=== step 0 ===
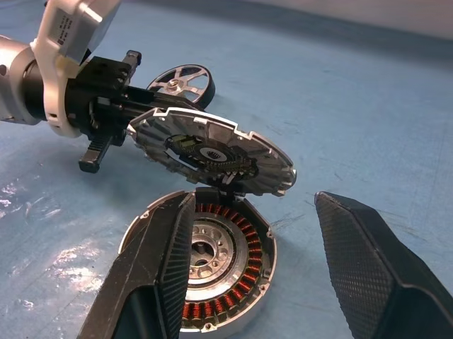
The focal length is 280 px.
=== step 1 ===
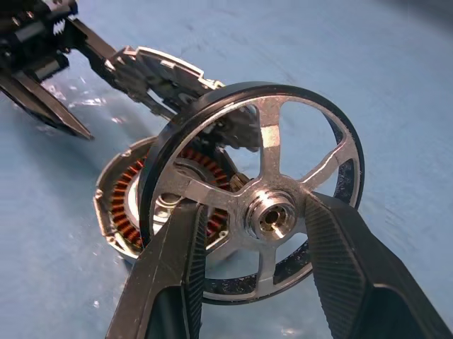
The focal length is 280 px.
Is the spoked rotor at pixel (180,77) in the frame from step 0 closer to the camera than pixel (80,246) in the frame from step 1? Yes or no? no
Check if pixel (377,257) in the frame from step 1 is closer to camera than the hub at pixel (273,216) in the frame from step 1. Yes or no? yes
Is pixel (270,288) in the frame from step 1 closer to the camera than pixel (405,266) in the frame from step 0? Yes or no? no
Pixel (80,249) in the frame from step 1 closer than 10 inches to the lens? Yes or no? yes
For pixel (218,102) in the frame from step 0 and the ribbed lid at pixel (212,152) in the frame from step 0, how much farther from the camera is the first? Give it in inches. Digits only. 7
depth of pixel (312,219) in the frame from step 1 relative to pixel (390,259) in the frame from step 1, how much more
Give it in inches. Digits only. 1
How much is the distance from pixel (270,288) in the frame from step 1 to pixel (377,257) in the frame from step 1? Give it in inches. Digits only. 2
